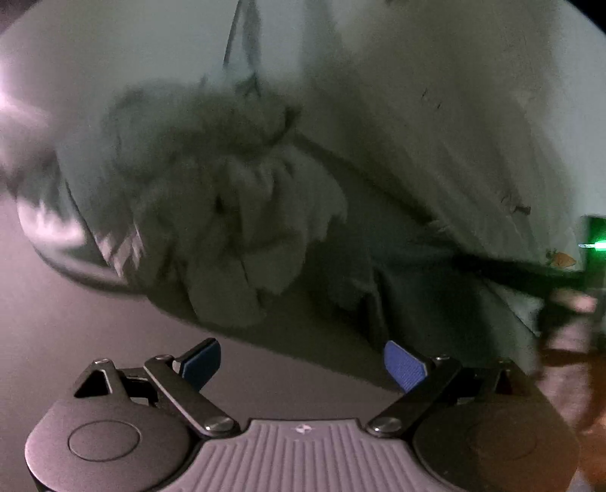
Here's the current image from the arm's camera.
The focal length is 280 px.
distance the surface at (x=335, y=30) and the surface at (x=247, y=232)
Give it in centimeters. Roughly 37 centimeters.
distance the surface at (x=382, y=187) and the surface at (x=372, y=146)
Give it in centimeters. Roughly 8 centimeters.
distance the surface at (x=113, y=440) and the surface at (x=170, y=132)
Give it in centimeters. Roughly 26 centimeters.
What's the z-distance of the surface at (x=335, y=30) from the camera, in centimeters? Roughly 32 centimeters.
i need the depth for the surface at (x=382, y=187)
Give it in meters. Roughly 0.46 meters.
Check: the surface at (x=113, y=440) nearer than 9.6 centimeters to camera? Yes.
